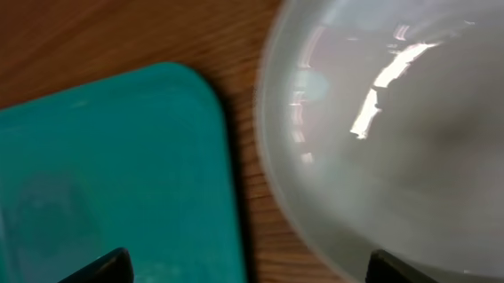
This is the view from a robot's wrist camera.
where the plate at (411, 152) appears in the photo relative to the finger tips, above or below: above
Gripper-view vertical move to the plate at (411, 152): up
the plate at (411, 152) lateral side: right
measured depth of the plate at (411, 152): 14.2 cm
